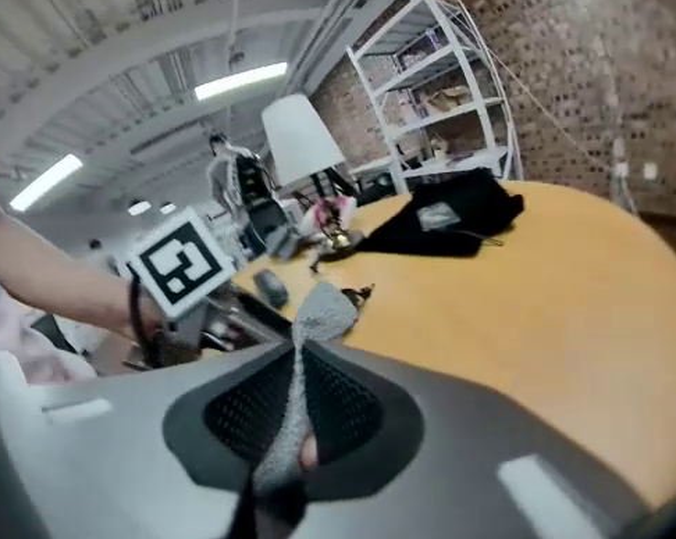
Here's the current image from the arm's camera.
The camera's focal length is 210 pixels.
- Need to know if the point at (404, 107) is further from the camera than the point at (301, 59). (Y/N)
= N
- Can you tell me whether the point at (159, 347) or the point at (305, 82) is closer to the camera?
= point at (159, 347)
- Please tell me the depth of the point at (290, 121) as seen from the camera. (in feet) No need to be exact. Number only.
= 1
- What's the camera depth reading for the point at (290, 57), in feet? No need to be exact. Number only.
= 8
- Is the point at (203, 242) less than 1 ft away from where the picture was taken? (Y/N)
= Y
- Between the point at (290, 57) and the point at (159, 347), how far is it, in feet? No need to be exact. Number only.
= 14
